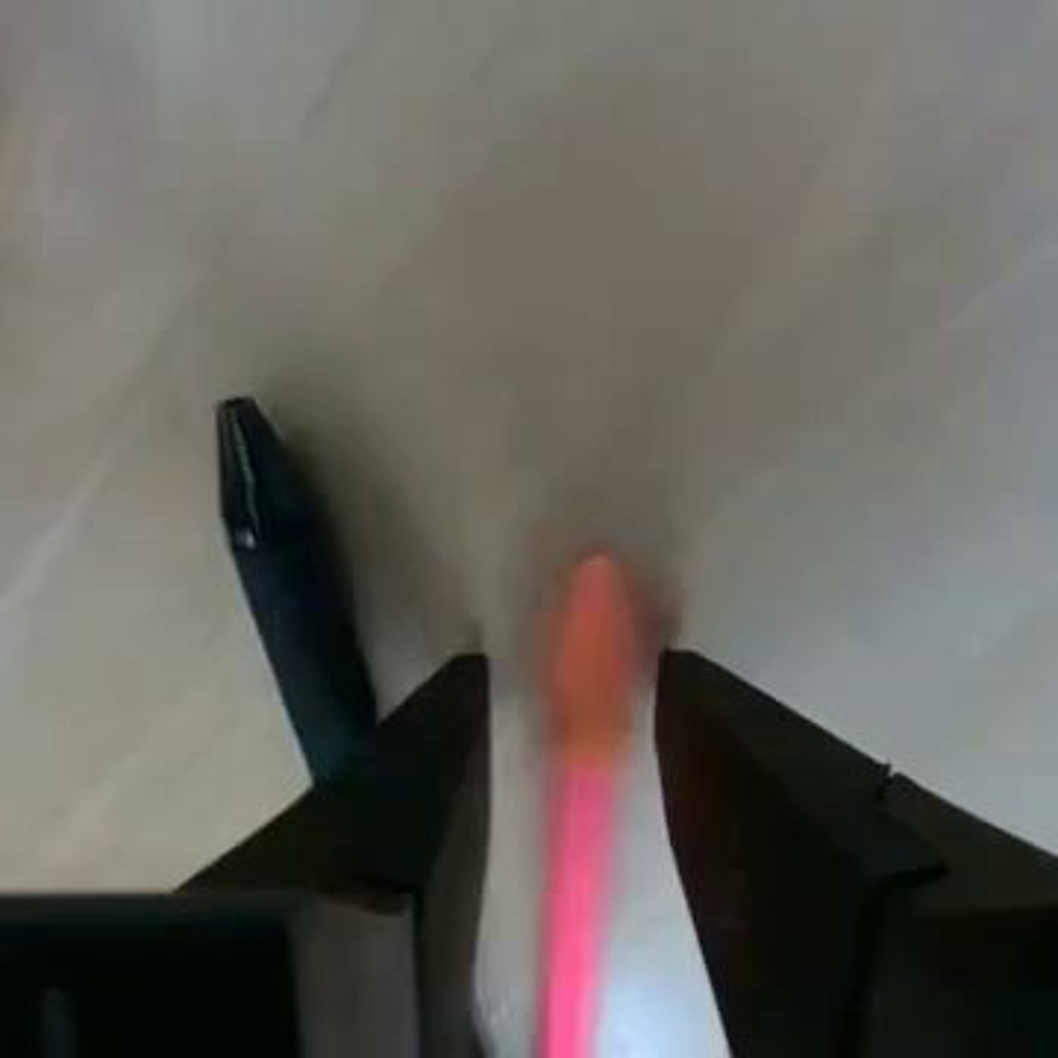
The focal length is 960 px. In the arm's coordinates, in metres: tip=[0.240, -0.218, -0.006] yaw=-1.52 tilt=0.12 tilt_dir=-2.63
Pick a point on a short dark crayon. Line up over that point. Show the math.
Short dark crayon: at (286, 589)
Spot straight below the gripper: (560, 675)
Offset right in the image: about -0.030 m
Offset up in the image: about 0.017 m
Image right, in the arm's axes = (cos(yaw), sin(yaw)) = (cos(-1.52), sin(-1.52)) = (0.051, -0.999)
Image up, in the arm's axes = (-sin(yaw), cos(yaw)) = (0.999, 0.051)
Move = offset right * image right + offset up * image up = -0.030 * (0.051, -0.999) + 0.017 * (0.999, 0.051) = (0.015, 0.031) m
New position = tip + move = (0.240, -0.218) + (0.015, 0.031) = (0.255, -0.187) m
Length of the move = sqrt(0.015^2 + 0.031^2) = 0.034 m
Lined up before the move (within 0.02 m)? 0.034 >= 0.02, so no
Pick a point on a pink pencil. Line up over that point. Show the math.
Pink pencil: at (580, 771)
Spot straight below the gripper: (560, 675)
Offset right in the image: about 0.003 m
Offset up in the image: about -0.015 m
Image right, in the arm's axes = (cos(yaw), sin(yaw)) = (cos(-1.52), sin(-1.52)) = (0.051, -0.999)
Image up, in the arm's axes = (-sin(yaw), cos(yaw)) = (0.999, 0.051)
Move = offset right * image right + offset up * image up = 0.003 * (0.051, -0.999) + (-0.015) * (0.999, 0.051) = (-0.015, -0.004) m
New position = tip + move = (0.240, -0.218) + (-0.015, -0.004) = (0.225, -0.222) m
Length of the move = sqrt((-0.015)^2 + (-0.004)^2) = 0.016 m
Lined up before the move (within 0.02 m)? 0.016 < 0.02, so yes
